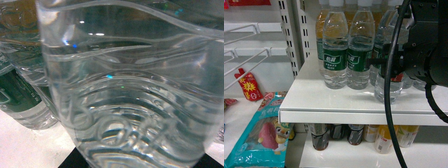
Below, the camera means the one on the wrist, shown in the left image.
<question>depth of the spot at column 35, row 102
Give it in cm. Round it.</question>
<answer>16 centimeters.</answer>
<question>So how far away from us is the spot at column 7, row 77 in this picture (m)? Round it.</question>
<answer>0.12 meters.</answer>
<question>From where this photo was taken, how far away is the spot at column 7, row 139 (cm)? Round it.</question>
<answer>20 centimeters.</answer>
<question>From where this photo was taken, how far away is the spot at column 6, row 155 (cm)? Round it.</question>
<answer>19 centimeters.</answer>
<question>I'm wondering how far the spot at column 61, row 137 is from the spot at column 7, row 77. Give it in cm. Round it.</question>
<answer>11 centimeters.</answer>
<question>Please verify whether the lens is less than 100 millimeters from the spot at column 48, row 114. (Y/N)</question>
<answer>N.</answer>
